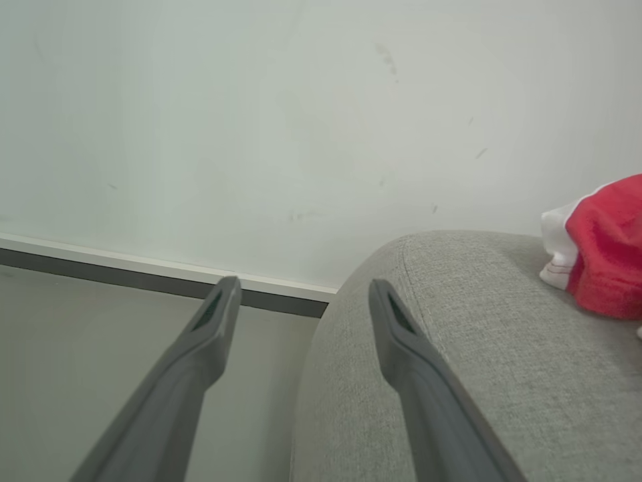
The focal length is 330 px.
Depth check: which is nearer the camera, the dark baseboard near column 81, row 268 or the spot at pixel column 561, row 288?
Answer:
The spot at pixel column 561, row 288, I think.
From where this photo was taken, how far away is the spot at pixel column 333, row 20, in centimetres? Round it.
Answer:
Close to 39 cm.
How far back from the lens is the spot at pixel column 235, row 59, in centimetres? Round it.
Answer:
That's 41 cm.
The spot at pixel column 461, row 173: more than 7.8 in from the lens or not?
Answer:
yes
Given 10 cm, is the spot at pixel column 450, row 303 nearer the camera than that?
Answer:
no
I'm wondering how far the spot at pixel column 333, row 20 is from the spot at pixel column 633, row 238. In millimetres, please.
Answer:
approx 366 mm
